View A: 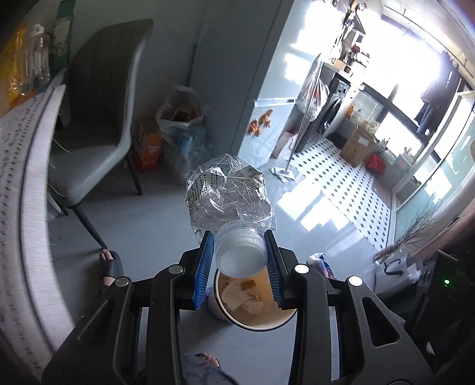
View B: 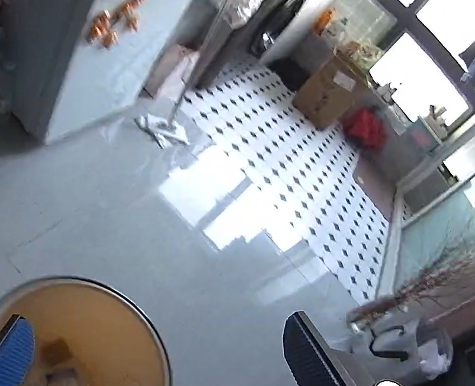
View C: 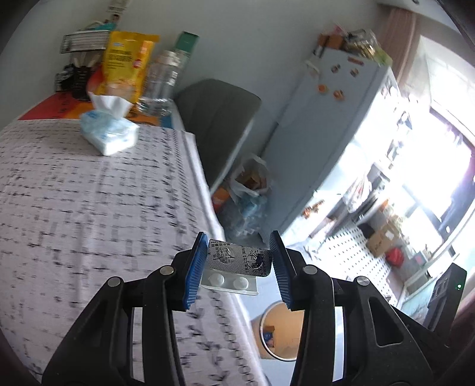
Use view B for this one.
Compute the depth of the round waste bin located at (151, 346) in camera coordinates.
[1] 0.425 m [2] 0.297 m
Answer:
1
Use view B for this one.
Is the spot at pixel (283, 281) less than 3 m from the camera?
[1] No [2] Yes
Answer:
2
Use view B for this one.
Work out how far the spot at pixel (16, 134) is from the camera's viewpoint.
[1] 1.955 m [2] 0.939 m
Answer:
2
